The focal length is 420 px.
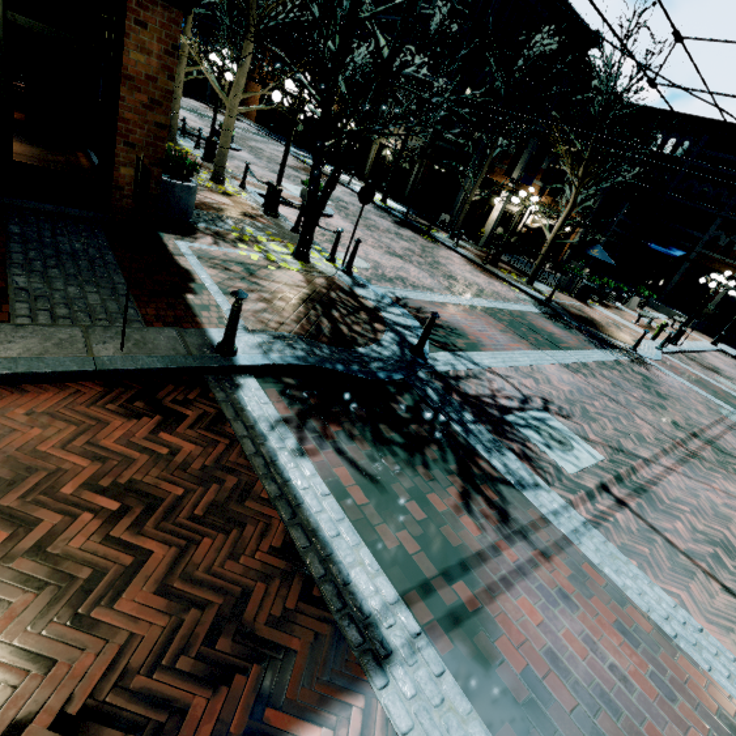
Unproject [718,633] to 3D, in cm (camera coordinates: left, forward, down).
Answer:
(-376, 450, 284)

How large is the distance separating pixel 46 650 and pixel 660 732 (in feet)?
14.5

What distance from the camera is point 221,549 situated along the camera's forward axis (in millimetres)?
3274

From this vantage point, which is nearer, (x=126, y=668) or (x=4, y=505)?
(x=126, y=668)

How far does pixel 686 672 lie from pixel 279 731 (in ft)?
12.6

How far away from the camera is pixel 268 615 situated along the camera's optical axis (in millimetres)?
2993

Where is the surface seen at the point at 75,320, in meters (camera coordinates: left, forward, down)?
(3.35, 4.78, -0.55)

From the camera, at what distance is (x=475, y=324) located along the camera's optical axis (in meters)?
11.0

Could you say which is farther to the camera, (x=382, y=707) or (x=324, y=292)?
(x=324, y=292)

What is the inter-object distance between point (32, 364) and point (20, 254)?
260 centimetres

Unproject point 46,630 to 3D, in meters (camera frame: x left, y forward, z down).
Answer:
(1.89, 2.47, 1.54)

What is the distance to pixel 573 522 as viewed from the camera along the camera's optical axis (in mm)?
5223

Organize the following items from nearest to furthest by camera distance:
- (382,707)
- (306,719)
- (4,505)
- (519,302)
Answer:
(306,719) → (382,707) → (4,505) → (519,302)

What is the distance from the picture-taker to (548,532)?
4.88 m

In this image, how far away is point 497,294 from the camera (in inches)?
604

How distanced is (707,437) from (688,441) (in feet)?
4.23

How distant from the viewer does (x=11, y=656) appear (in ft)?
7.60

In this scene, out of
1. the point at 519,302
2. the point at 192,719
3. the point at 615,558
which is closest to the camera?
the point at 192,719

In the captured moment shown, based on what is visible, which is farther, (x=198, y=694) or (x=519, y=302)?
(x=519, y=302)

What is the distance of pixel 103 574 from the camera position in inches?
111

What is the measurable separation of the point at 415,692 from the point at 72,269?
20.6 ft

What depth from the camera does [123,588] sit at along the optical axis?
9.18 ft

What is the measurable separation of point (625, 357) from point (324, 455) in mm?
13384
